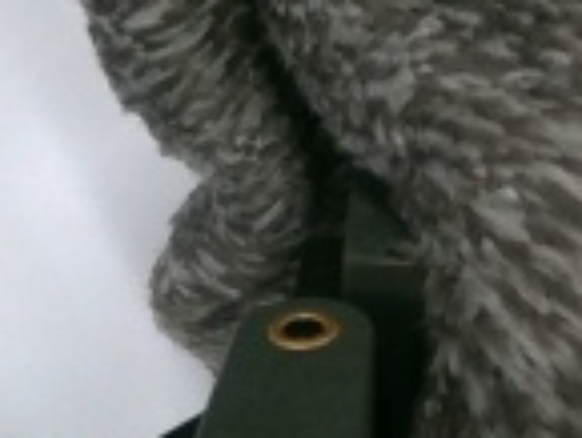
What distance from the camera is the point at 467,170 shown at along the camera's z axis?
7.5 cm

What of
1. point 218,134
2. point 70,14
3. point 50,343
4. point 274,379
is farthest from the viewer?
point 70,14

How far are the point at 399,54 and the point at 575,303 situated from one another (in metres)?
0.028

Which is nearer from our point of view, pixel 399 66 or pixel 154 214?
pixel 399 66

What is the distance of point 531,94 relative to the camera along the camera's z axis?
75 mm

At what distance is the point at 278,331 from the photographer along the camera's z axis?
75 millimetres

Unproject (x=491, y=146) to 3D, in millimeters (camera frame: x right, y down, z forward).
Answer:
(18, -6, 75)

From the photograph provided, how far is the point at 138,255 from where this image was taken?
0.218 metres

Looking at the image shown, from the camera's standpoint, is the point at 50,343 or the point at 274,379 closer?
the point at 274,379

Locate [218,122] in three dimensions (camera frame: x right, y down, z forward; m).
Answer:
(-0.008, -0.011, 0.100)

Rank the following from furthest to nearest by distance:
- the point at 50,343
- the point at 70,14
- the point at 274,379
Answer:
the point at 70,14 → the point at 50,343 → the point at 274,379

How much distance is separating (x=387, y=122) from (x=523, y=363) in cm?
2.6

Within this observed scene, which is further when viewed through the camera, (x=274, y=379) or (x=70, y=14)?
(x=70, y=14)

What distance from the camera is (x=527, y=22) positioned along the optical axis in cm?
7.6

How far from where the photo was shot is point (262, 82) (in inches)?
3.89

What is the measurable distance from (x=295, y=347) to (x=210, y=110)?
0.036 m

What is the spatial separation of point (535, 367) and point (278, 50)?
0.045 m

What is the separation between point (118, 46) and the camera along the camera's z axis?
0.317ft

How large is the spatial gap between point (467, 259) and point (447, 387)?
0.011 meters

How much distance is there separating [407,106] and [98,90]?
17.6 centimetres

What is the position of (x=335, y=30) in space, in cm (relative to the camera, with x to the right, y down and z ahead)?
(0.4, -1.9, 8.5)

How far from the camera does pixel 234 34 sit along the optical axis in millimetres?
96

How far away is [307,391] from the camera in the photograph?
6.7 centimetres
